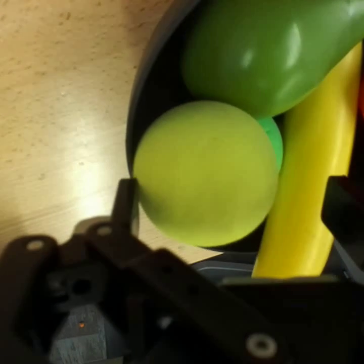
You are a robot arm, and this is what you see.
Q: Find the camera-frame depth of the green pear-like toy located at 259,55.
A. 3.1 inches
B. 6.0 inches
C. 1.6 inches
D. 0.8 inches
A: B.
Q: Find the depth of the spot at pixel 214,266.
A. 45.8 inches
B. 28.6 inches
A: A.
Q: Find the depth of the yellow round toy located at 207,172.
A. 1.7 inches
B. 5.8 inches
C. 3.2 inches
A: B.
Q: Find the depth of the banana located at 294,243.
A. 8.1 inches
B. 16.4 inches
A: A.
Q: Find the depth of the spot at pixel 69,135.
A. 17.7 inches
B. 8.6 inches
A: B.
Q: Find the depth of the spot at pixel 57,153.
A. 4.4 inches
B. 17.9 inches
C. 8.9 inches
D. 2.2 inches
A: C.
